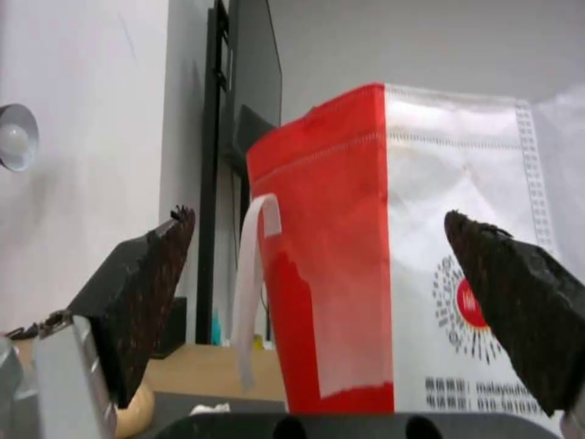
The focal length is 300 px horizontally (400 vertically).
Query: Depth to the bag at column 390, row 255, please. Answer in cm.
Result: Roughly 16.3 cm.
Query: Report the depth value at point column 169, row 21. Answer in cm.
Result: Roughly 86.6 cm.
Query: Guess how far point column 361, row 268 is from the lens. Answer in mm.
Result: Roughly 167 mm.
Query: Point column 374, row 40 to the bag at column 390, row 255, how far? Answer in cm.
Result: Roughly 279.6 cm.
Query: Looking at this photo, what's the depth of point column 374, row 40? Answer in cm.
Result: Roughly 260.2 cm.
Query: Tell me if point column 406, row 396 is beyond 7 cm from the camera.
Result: Yes.
